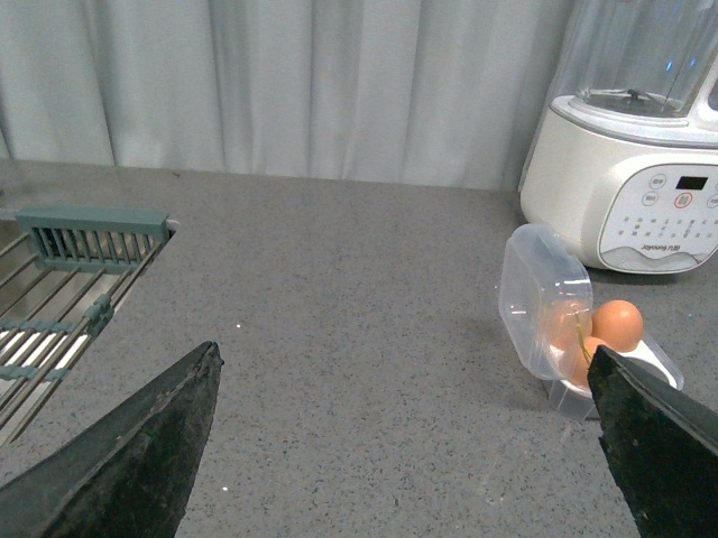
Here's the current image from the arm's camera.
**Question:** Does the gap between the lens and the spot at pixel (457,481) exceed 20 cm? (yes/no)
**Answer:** Yes.

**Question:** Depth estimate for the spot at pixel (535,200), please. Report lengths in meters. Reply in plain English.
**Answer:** Along the camera's viewing axis, the spot at pixel (535,200) is 0.587 m out.

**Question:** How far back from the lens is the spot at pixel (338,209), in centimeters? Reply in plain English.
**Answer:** The z-distance from the camera to the spot at pixel (338,209) is 65.7 cm.

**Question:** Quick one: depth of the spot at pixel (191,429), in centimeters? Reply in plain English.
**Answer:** The estimated depth of the spot at pixel (191,429) from the camera is 8.5 cm.

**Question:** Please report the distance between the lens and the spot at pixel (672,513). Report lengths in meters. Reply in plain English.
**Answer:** Measured from the camera, the spot at pixel (672,513) is 0.075 m away.

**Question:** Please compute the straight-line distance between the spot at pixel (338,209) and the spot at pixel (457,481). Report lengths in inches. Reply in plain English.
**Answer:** The estimated distance from the spot at pixel (457,481) to the spot at pixel (338,209) is 17.2 in.

